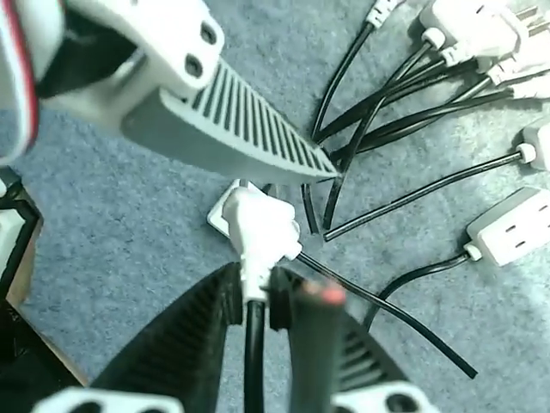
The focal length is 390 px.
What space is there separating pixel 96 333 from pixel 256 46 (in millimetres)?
200

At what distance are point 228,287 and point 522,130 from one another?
21.4 centimetres

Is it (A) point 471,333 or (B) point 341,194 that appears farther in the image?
(A) point 471,333

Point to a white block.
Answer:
(217, 209)

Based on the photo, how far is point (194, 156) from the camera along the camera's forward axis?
0.358ft

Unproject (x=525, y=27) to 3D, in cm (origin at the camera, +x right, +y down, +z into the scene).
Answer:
(12.1, -9.0, 19.4)

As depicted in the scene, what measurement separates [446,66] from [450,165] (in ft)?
0.205

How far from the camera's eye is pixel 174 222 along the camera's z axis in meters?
0.234

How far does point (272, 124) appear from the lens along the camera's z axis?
0.124m

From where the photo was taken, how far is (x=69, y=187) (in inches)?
8.86

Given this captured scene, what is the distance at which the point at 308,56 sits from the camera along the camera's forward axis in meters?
0.219

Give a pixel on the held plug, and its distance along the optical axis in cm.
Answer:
(259, 227), 13.6 cm

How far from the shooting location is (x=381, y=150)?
233 mm

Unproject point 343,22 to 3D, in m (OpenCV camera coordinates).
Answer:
(0.033, -0.103, 0.217)

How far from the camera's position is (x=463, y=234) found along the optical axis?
249 millimetres

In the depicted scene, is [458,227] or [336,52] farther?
[458,227]

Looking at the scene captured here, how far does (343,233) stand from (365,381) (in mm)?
165

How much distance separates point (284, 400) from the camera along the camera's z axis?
0.265 metres

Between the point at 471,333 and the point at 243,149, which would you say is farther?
the point at 471,333
